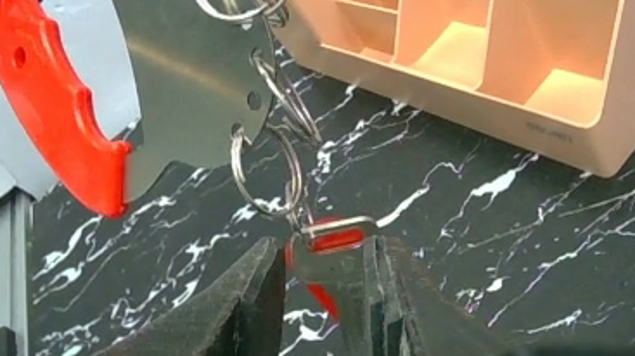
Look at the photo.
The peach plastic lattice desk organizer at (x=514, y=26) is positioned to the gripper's right.
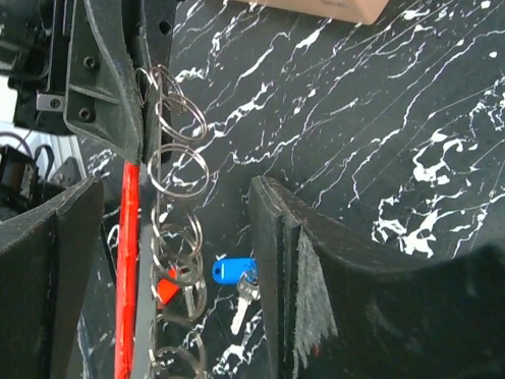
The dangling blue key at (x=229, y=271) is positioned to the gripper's right.
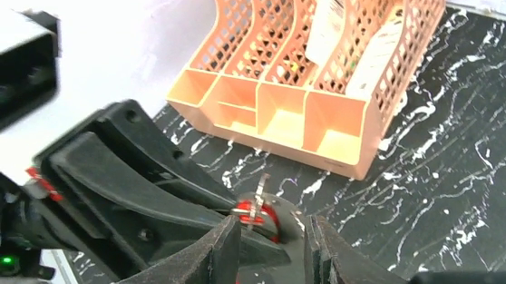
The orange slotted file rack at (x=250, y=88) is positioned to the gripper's left.
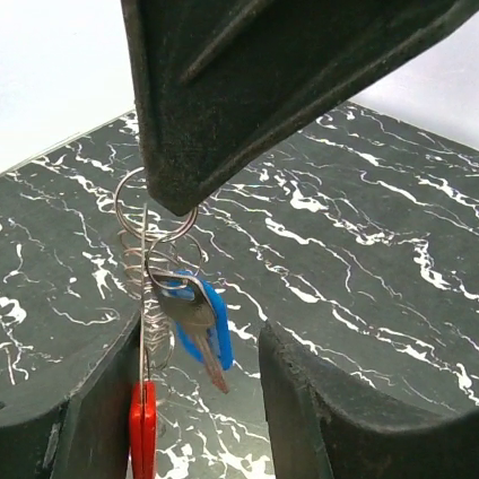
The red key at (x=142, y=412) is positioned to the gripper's left.
